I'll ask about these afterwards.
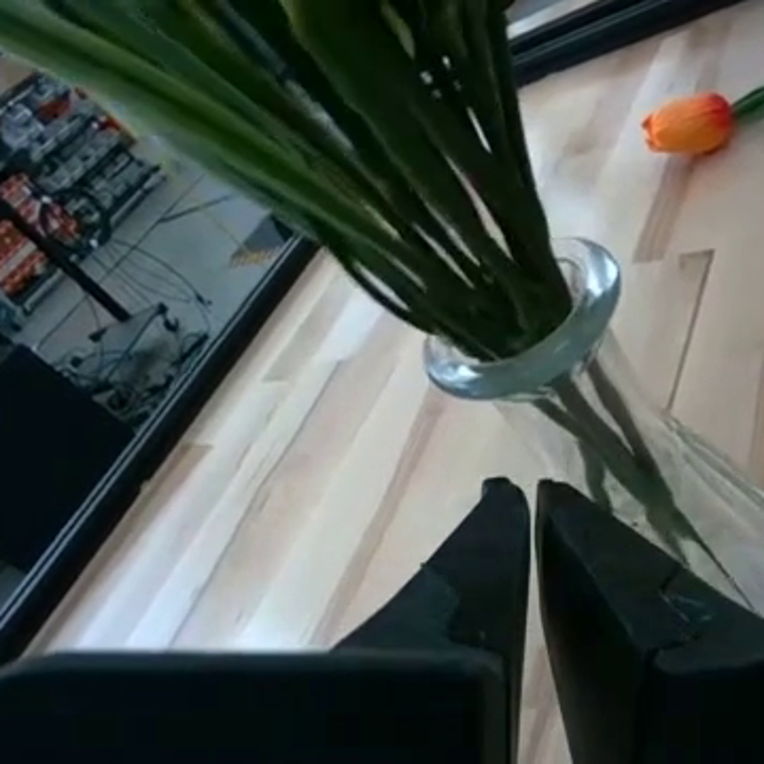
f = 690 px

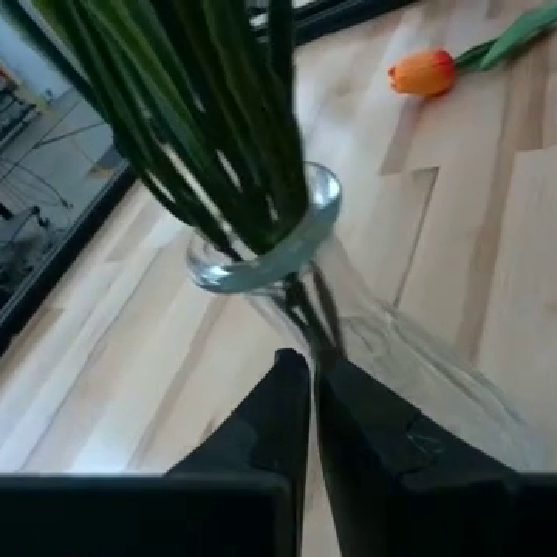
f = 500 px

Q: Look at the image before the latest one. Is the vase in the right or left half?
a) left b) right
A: b) right
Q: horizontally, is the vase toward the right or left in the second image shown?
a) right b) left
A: a) right
